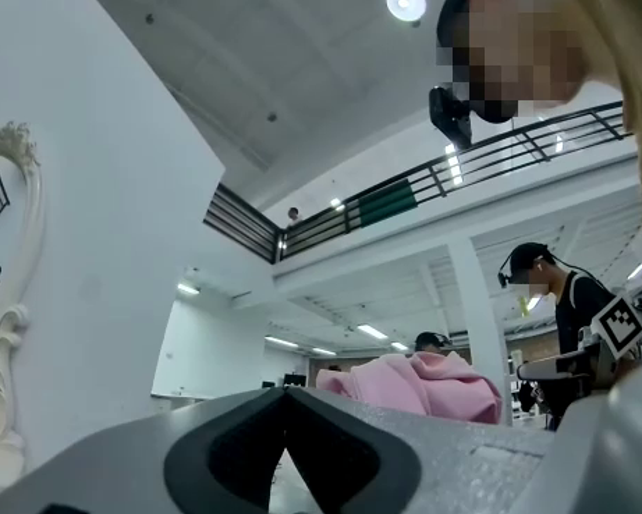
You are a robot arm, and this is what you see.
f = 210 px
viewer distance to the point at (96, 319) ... 0.355 meters
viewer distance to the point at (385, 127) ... 3.627 meters
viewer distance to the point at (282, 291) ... 3.054 meters
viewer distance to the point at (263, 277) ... 3.114 meters
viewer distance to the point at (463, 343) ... 4.719 meters
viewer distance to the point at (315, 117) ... 4.391 meters
